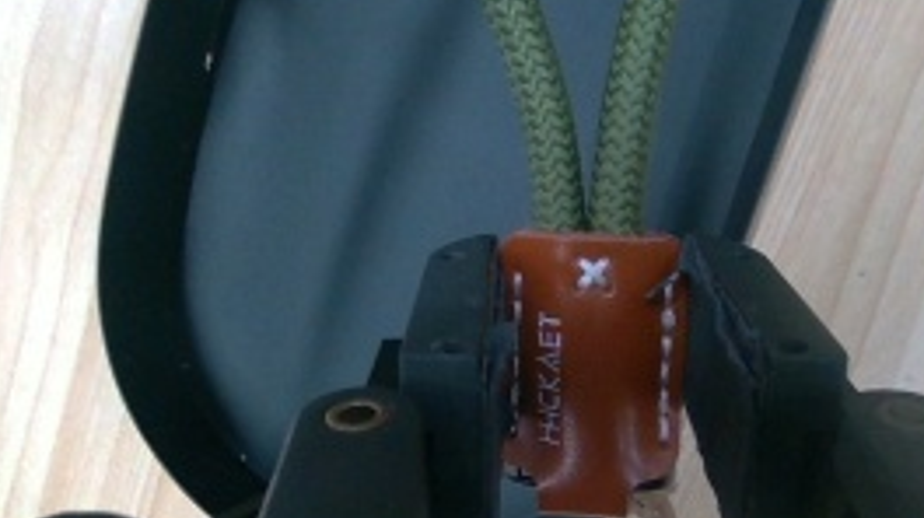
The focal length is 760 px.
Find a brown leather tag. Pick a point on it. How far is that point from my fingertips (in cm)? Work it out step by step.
Where the fingertips would meet: at (576, 278), depth ~ 10.8 cm
Brown leather tag: at (593, 376), depth ~ 10.2 cm
Forward = object depth - fingertip depth = 10.2 - 10.8 = -0.6 cm
Right of the fingertips ~ 0.2 cm
Down from the fingertips ~ 1.3 cm
Distance = sqrt(forward**2 + right**2 + down**2) = sqrt((-0.6)**2 + 0.2**2 + 1.3**2) = 1.4 cm
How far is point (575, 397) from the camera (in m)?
0.102
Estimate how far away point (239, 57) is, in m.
0.209
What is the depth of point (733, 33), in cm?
19.6
